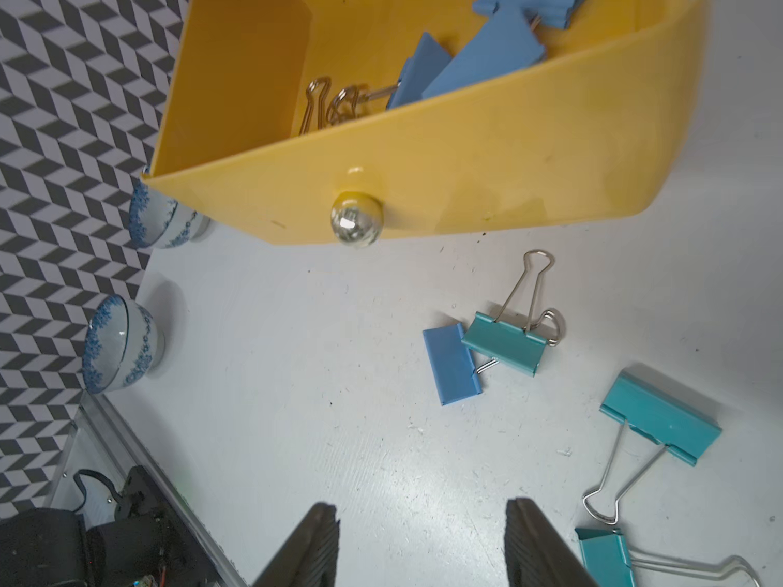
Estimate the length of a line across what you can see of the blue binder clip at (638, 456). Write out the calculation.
Actual span: about 7.6 cm
Edges: (600, 521), (673, 398)
Span in the image = sqrt((673 - 600)^2 + (521 - 398)^2) = 143 px
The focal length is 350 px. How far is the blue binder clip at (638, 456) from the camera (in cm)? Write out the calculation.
Depth = focal length * actual span / span in the image = 350 * 7.6 / 143 = 18.6 cm
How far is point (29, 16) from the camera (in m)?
0.392
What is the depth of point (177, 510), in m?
0.373
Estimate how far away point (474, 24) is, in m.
0.177
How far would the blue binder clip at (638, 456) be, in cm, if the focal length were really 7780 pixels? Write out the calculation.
Depth = focal length * actual span / span in the image = 7780 * 7.6 / 143 = 413.5 cm
